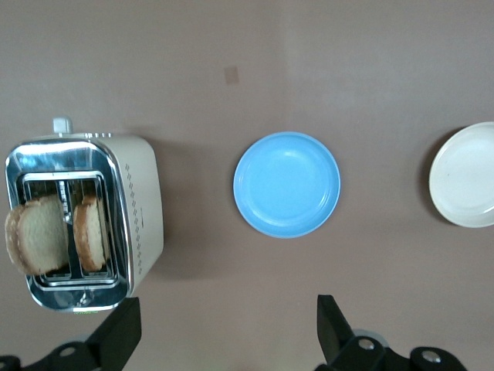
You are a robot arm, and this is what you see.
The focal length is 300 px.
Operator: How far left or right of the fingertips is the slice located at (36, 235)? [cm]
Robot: Estimate: 26.3cm left.
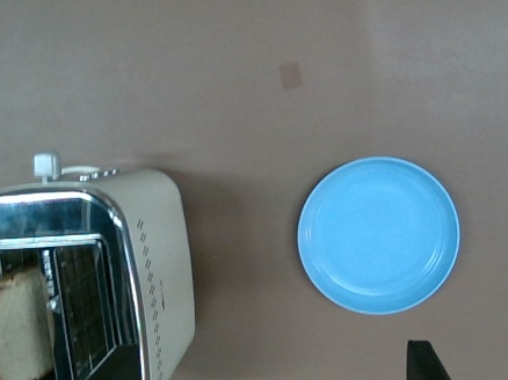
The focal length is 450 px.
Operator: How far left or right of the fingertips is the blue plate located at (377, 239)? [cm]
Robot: Estimate: 10.1cm right.
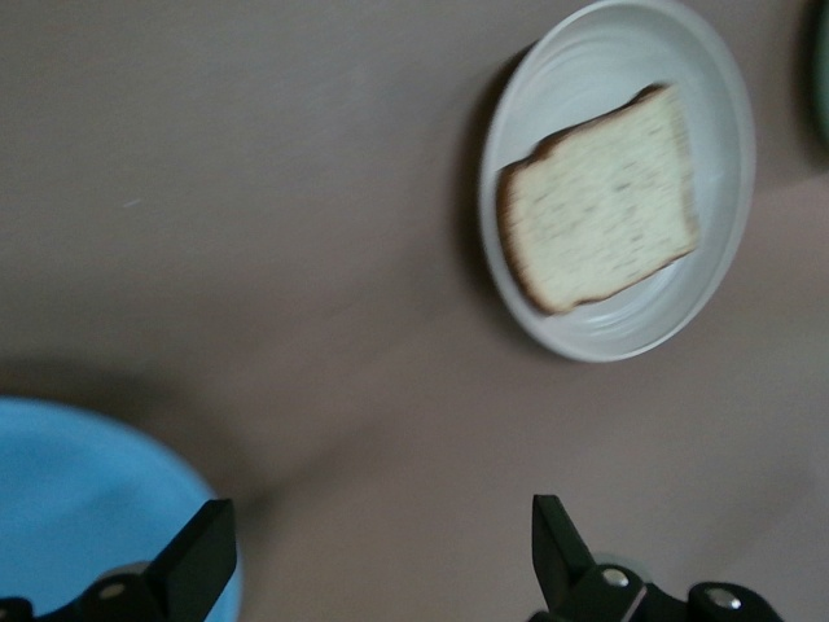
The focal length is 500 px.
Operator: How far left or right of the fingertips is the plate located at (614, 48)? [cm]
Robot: Estimate: 12.2cm right.
